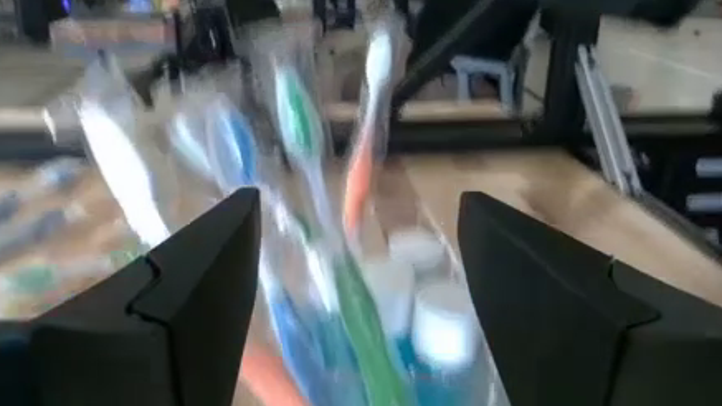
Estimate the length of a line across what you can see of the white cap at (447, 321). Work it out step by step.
True span ≈ 2.9 cm
Opposite edges: (443, 368), (451, 283)
Apparent span = √((451 - 443)² + (368 - 283)²) = 85 px
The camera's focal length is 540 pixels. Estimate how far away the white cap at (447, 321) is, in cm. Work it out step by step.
Distance = focal length × true span / apparent span = 540 × 2.9 / 85 = 18.4 cm
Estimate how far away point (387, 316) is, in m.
0.192
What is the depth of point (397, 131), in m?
0.593
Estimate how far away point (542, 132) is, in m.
0.577
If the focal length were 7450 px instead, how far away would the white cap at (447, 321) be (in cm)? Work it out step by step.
Distance = focal length × true span / apparent span = 7450 × 2.9 / 85 = 254.2 cm
